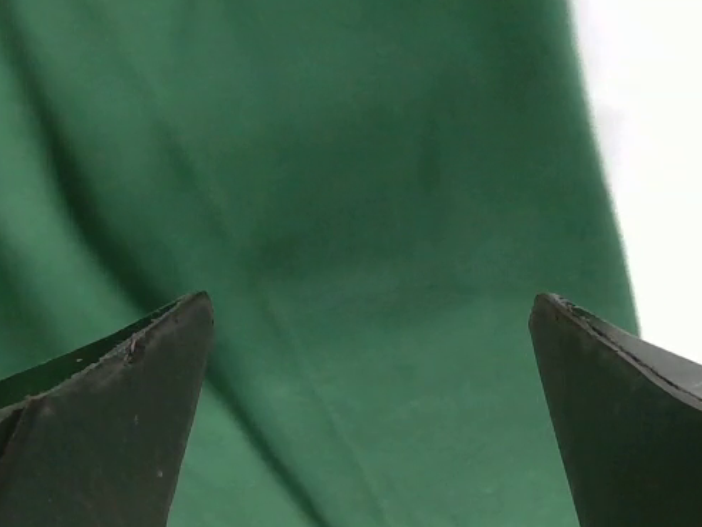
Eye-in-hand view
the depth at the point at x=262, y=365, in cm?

18.4 centimeters

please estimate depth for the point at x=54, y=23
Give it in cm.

13.8 centimeters

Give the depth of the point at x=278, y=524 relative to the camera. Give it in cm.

21.7 centimeters

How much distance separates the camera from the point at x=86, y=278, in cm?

16.1 centimeters

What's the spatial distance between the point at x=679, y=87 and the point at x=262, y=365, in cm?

15.8 centimeters

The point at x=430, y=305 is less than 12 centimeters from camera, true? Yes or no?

no

